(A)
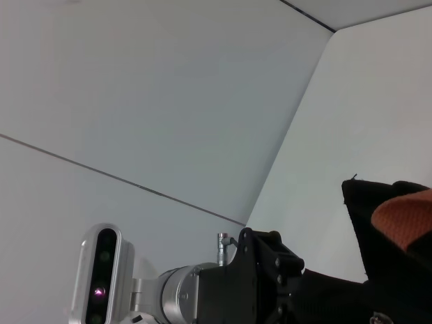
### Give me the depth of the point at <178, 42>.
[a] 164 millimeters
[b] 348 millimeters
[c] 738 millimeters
[c]

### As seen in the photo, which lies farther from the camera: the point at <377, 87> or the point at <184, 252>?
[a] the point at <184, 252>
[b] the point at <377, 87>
[a]

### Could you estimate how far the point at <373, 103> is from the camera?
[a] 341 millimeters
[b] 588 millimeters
[b]

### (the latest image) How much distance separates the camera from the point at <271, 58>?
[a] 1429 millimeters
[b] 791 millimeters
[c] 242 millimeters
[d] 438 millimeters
[b]

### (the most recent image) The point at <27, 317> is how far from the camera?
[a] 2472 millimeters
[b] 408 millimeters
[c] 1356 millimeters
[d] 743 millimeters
[d]

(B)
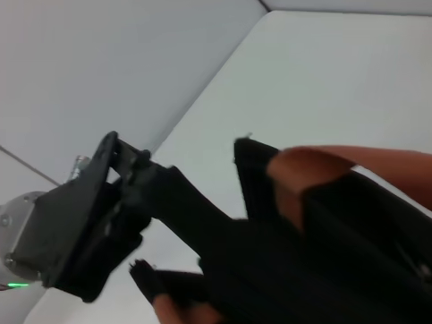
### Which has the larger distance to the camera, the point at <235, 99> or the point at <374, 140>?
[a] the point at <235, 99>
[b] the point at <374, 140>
[a]

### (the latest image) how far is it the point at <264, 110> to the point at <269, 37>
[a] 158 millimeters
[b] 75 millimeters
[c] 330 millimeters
[a]

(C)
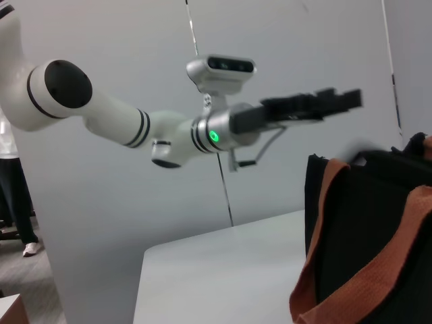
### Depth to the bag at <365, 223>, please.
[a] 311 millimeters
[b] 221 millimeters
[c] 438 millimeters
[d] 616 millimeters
[a]

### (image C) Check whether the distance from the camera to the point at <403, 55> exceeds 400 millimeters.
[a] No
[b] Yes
[b]

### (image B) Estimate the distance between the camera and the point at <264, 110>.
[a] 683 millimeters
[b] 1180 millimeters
[a]

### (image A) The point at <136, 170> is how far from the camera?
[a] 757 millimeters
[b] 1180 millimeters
[a]

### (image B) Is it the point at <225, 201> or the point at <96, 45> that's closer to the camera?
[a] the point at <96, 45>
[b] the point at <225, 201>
[b]

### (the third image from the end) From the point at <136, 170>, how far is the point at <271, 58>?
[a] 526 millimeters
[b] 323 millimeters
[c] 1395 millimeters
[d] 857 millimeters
[b]

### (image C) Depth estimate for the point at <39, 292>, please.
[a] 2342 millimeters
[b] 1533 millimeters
[a]

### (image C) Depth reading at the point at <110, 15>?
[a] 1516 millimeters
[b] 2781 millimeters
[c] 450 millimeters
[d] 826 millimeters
[d]

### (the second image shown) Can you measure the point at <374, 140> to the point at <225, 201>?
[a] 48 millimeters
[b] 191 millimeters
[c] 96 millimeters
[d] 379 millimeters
[b]

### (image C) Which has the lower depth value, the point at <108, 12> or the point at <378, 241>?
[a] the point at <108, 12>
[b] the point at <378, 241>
[b]

